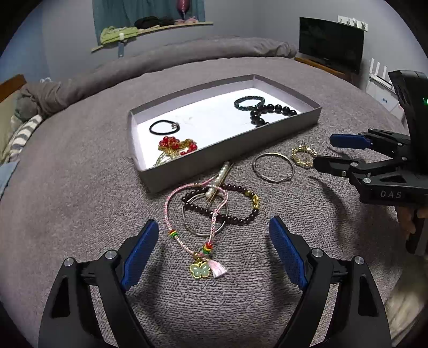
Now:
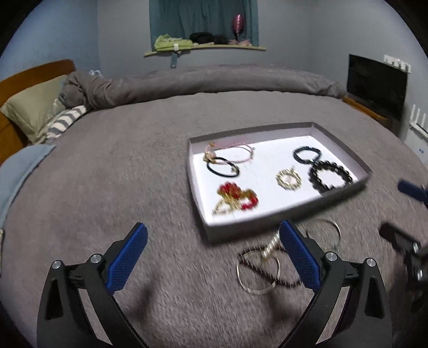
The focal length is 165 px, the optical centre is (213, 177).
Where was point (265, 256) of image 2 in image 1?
[210, 196]
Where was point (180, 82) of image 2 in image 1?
[125, 67]
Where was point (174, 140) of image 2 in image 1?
[120, 118]
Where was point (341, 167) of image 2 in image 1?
[286, 107]
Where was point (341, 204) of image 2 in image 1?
[291, 140]
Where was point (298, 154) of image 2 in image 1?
[240, 103]
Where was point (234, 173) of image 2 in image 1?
[174, 128]
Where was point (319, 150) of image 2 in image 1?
[262, 97]
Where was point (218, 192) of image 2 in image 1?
[159, 148]
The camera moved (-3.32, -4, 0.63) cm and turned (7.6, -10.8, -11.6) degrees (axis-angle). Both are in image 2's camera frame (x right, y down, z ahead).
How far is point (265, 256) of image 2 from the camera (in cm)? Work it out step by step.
Same point in image 1: (210, 196)
Lens distortion: too large to triangulate
Depth by eye ≈ 15.1 cm
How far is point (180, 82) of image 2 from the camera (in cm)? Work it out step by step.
Same point in image 1: (125, 67)
Lens distortion: too large to triangulate
Depth by eye ≈ 65.8 cm
